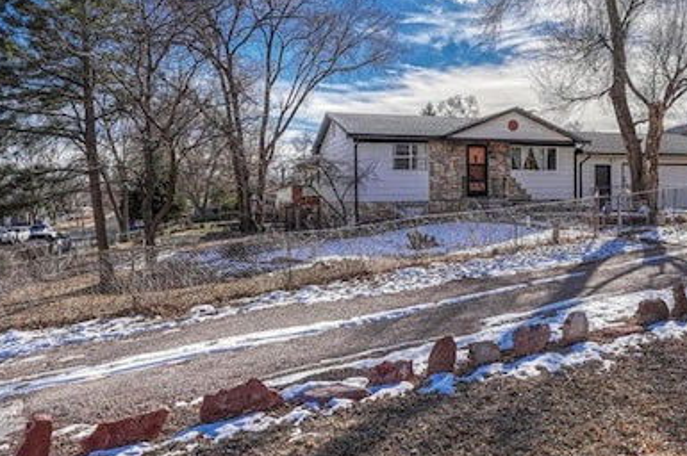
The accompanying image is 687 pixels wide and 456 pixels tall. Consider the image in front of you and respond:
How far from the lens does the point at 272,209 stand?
2595cm

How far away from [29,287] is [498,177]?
52.1ft

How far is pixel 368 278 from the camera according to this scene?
9.83 metres

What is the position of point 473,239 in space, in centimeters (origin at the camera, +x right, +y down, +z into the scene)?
(337, 29, 1351)

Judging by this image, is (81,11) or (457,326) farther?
(81,11)

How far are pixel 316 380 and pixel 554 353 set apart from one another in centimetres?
212

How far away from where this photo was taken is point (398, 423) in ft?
11.9

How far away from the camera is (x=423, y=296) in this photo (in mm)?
8212

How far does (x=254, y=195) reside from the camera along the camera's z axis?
22.0 metres

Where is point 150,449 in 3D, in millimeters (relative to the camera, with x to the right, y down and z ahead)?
(-1212, 1416, 3688)

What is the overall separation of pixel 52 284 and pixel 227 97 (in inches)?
344

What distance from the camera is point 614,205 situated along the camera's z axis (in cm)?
1428

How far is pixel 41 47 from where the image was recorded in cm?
1301

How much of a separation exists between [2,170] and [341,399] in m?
13.5

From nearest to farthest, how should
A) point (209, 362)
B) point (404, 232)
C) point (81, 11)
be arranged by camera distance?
1. point (209, 362)
2. point (81, 11)
3. point (404, 232)

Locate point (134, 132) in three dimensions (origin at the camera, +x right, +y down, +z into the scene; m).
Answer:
(-5.23, -2.45, 14.19)

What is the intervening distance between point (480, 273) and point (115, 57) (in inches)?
344

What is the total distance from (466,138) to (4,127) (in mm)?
14575

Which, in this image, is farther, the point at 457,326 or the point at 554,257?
the point at 554,257

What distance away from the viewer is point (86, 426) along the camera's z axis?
14.9ft

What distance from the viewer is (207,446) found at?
3610mm

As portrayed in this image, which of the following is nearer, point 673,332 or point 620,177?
point 673,332

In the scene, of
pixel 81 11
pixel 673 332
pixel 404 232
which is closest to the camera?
pixel 673 332
